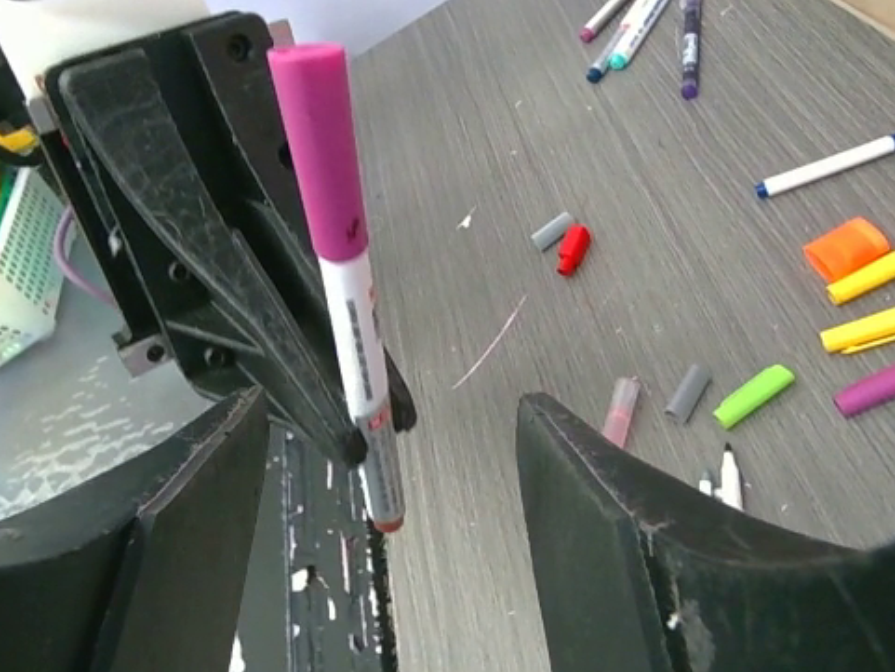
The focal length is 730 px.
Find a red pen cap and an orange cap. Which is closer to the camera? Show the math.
Red pen cap: at (574, 244), depth ≈ 47.3 cm
Orange cap: at (854, 242), depth ≈ 37.6 cm
Comparison: 37.6 < 47.3
Answer: orange cap
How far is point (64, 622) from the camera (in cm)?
6.1
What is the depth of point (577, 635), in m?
0.100
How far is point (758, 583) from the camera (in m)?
0.050
